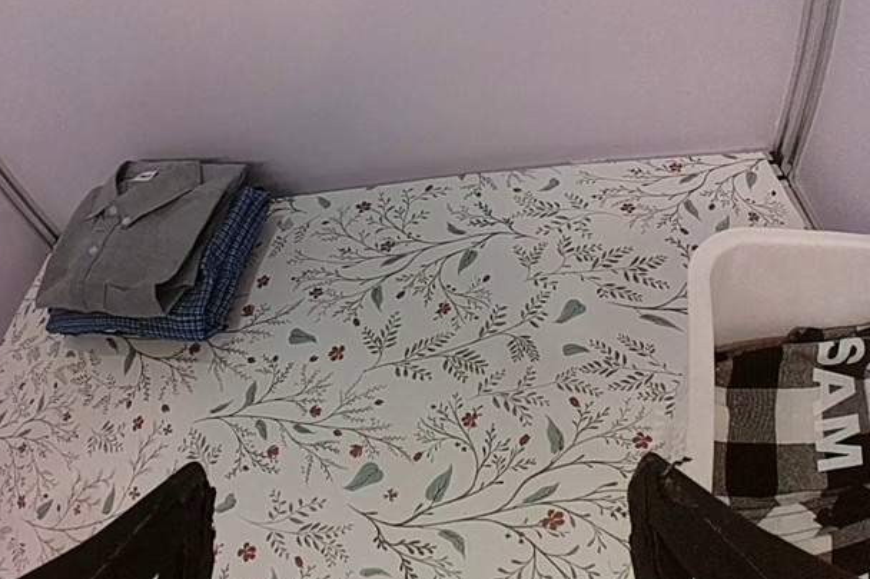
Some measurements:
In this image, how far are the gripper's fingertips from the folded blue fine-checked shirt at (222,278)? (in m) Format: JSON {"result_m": 0.441}
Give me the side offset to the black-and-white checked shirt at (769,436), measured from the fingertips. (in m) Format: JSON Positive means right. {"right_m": 0.230}
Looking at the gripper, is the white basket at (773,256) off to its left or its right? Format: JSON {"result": "right"}
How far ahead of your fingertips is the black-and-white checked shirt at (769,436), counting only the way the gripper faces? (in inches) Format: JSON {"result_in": 4.0}
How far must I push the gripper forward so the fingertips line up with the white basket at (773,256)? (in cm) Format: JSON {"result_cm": 13.9}
